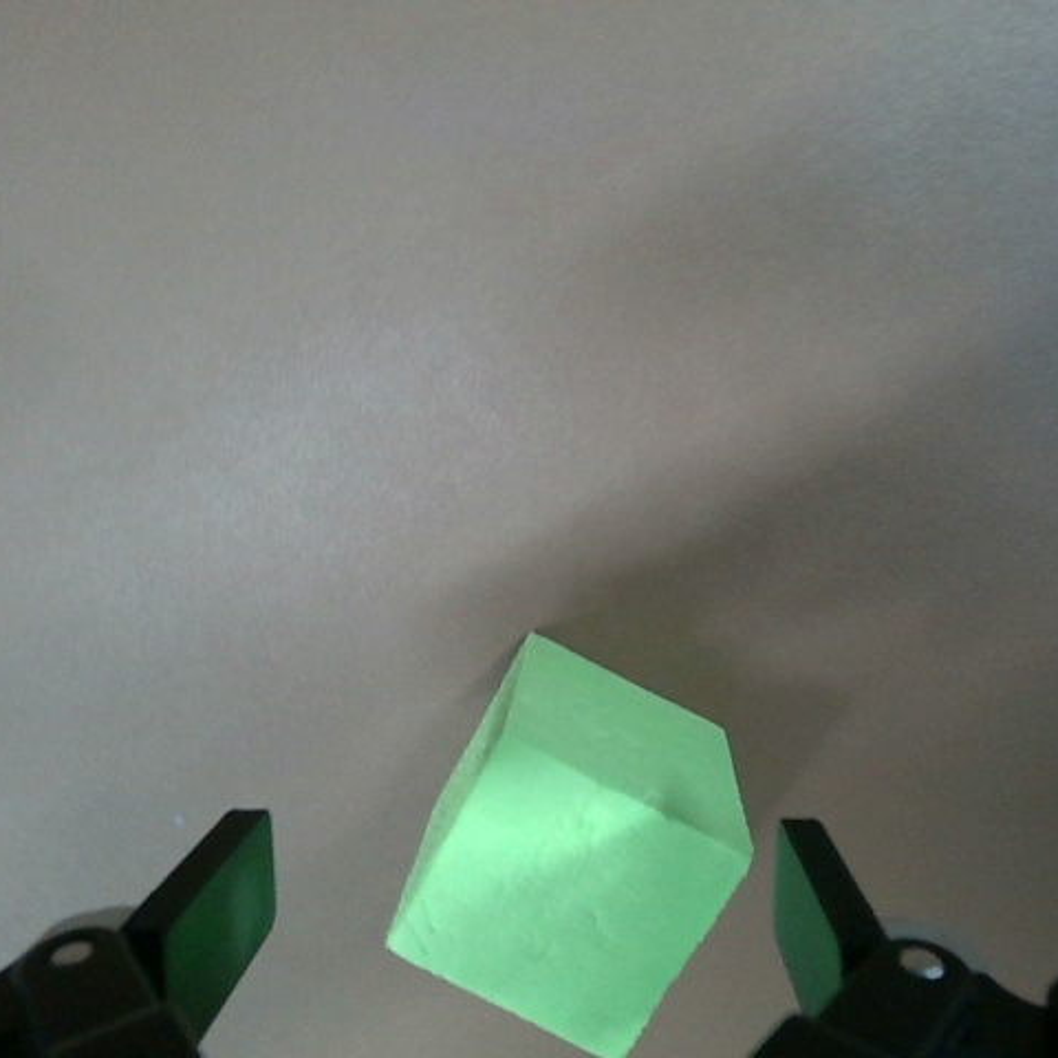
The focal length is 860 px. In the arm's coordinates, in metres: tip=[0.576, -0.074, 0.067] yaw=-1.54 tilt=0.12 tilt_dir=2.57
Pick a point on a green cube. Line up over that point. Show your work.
Green cube: pixel (567, 871)
Where the gripper would land: (534, 824)
Gap right in the image ~ 0.006 m
Gap up in the image ~ -0.011 m
Image right, in the arm's axes = (cos(yaw), sin(yaw)) = (cos(-1.54), sin(-1.54)) = (0.031, -1.000)
Image up, in the arm's axes = (-sin(yaw), cos(yaw)) = (1.000, 0.031)
Move = gap right * image right + gap up * image up = 0.006 * (0.031, -1.000) + (-0.011) * (1.000, 0.031) = (-0.011, -0.006) m
New position = tip + move = (0.576, -0.074) + (-0.011, -0.006) = (0.565, -0.080) m
Length of the move = sqrt((-0.011)**2 + (-0.006)**2) = 0.013 m
Lined up before the move (within 0.02 m)? 0.013 < 0.02, so yes
